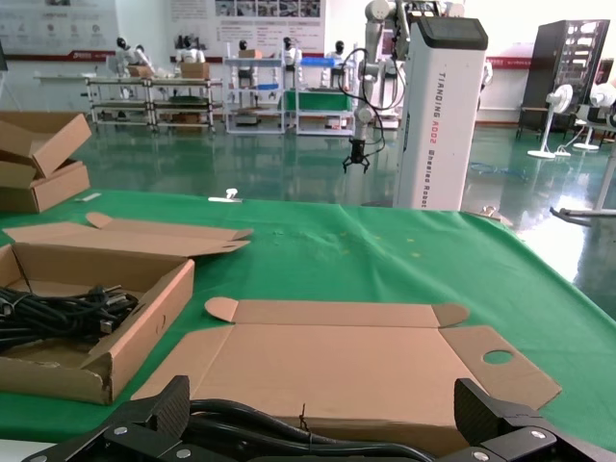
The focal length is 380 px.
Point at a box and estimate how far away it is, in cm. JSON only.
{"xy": [372, 370], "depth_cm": 34.3}
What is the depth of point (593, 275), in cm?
177.5
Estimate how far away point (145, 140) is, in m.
3.860
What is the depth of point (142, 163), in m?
3.174
